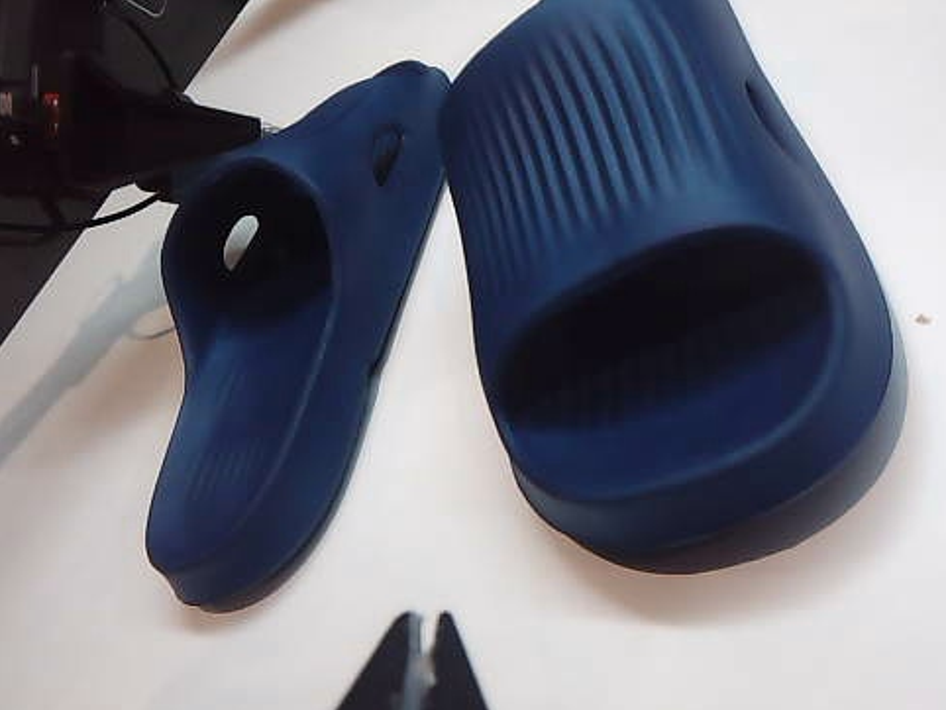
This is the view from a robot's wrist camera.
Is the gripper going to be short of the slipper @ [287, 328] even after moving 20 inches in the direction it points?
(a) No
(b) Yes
a
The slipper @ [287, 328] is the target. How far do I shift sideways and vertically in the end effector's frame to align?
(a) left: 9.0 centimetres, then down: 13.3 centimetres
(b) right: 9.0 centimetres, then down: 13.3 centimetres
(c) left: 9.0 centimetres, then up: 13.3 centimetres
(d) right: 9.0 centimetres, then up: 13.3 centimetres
a
